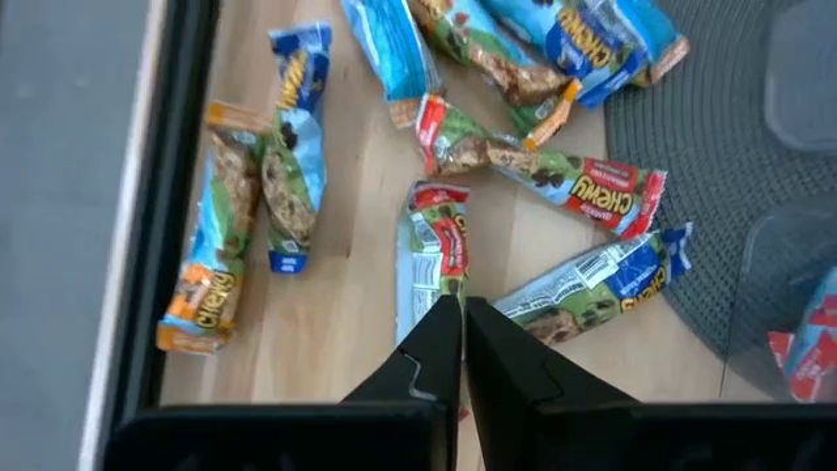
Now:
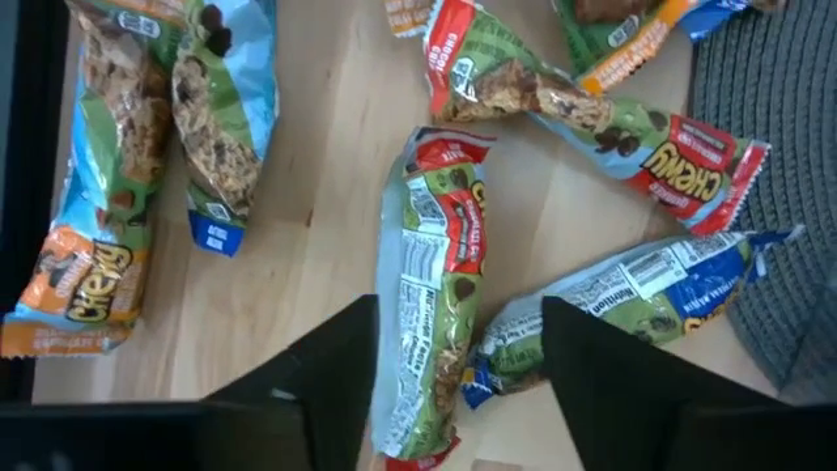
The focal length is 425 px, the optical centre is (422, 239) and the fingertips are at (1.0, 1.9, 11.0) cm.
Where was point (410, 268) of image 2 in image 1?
[419, 279]
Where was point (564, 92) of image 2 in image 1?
[506, 150]
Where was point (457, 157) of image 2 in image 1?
[443, 199]
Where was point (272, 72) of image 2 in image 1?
[322, 157]
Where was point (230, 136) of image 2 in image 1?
[297, 198]
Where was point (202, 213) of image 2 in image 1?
[277, 251]
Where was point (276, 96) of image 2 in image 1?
[325, 171]
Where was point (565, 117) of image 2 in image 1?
[508, 165]
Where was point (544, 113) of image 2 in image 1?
[494, 164]
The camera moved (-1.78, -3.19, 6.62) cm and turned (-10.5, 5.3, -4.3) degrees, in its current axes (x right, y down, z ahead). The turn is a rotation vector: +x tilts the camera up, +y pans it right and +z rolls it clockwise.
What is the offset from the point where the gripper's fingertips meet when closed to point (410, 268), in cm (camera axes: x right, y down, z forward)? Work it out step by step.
In image 1: (419, 279)
Lens distortion: small
Corrected for the turn = (419, 279) rotated by (10.5, -5.3, 4.3) degrees = (379, 199)
Disparity in y = 199 − 268 = -69 px
Pixels from centre = 199 − 239 = -40 px
Depth = (focal length × move down − pixels from centre × move ahead) / disparity = (425 × (-3.19) − (-40) × 6.62) / (-69) = (-1355.75 − (-264.8)) / (-69) = -1090.95 / (-69) = 15.8 cm
Right of the camera = (x − centre x) × depth / focal length = (410 − 422) × 15.8 / 425 = -0.4 cm
Down from the camera = (y − centre y) × depth / focal length = (268 − 239) × 15.8 / 425 = 1.1 cm
Offset = (right, down, depth) − fingertips = (-0.4, 1.1, 15.8) − (1.0, 1.9, 11.0) = (-1.4, -0.8, 4.8) cm
Is that point where the fingertips would close? no
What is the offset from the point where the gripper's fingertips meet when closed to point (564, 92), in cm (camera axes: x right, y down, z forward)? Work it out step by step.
In image 1: (506, 150)
Lens distortion: small
Corrected for the turn = (506, 150) rotated by (10.5, -5.3, 4.3) degrees = (479, 72)
Disparity in x = 479 − 564 = -85 px
Pixels from centre = 479 − 422 = 57 px
Depth = (focal length × move right − pixels from centre × move ahead) / disparity = (425 × (-1.78) − 57 × 6.62) / (-85) = (-756.5 − 377.34) / (-85) = -1133.84 / (-85) = 13.3 cm
Right of the camera = (x − centre x) × depth / focal length = (564 − 422) × 13.3 / 425 = 4.4 cm
Down from the camera = (y − centre y) × depth / focal length = (92 − 239) × 13.3 / 425 = -4.6 cm
Offset = (right, down, depth) − fingertips = (4.4, -4.6, 13.3) − (1.0, 1.9, 11.0) = (3.4, -6.5, 2.3) cm
Is that point where the fingertips would close? no
